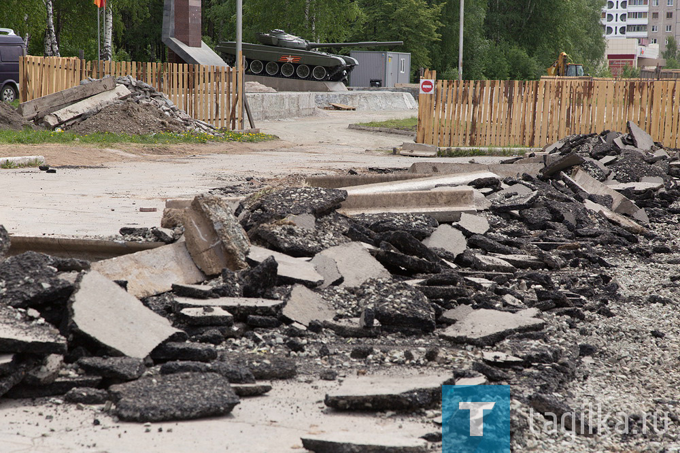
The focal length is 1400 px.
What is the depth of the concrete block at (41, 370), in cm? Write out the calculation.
Endpoints: (27, 383), (62, 354)
True size ≈ 21.7 cm
Size in pixels = sqrt((62 - 27)^2 + (383 - 354)^2) = 45 px
Distance = focal length * true size / size in pixels = 1400 * 21.7 / 45 = 675.1 cm
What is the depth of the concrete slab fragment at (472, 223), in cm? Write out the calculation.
Endpoints: (460, 218), (489, 229)
True size ≈ 31.9 cm
Size in pixels = sqrt((489 - 460)^2 + (229 - 218)^2) = 31 px
Distance = focal length * true size / size in pixels = 1400 * 31.9 / 31 = 1440.6 cm
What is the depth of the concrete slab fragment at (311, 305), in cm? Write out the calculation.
Endpoints: (288, 297), (333, 319)
True size ≈ 32.9 cm
Size in pixels = sqrt((333 - 288)^2 + (319 - 297)^2) = 50 px
Distance = focal length * true size / size in pixels = 1400 * 32.9 / 50 = 921.2 cm
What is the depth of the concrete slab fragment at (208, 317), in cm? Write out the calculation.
Endpoints: (178, 317), (233, 316)
True size ≈ 32.9 cm
Size in pixels = sqrt((233 - 178)^2 + (317 - 316)^2) = 55 px
Distance = focal length * true size / size in pixels = 1400 * 32.9 / 55 = 837.5 cm
